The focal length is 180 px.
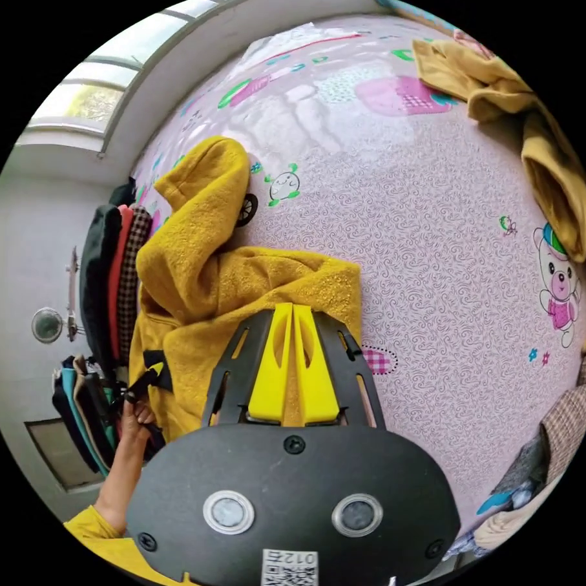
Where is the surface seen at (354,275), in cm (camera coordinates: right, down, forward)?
(5.2, -1.5, 14.9)

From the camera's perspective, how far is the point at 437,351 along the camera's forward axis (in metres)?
0.137

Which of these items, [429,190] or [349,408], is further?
[429,190]

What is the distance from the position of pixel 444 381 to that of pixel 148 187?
3.719 ft

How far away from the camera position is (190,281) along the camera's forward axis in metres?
0.174

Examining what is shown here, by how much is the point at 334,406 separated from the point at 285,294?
4.34 inches

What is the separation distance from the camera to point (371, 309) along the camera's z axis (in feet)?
0.566

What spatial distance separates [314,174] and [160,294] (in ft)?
0.856

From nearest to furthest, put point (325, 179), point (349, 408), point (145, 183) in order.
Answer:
1. point (349, 408)
2. point (325, 179)
3. point (145, 183)

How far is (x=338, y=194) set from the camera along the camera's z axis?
0.192m

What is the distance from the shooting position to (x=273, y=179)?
23.9 cm

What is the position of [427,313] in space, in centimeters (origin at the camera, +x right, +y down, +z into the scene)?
(12.9, 1.8, 14.5)

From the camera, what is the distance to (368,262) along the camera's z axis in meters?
0.175

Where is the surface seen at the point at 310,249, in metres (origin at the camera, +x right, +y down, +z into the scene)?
(0.020, -0.050, 0.206)

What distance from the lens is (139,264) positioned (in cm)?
18.3

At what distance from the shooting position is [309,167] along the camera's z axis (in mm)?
212

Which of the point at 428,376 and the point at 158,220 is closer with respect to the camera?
the point at 428,376

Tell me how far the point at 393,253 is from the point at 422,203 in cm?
6.6

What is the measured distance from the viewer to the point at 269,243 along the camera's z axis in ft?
0.769

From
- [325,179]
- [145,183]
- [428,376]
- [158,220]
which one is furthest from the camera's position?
[145,183]

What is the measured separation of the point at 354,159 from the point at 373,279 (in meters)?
0.152

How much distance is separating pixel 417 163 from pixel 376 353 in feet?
0.716

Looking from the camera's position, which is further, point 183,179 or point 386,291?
point 183,179
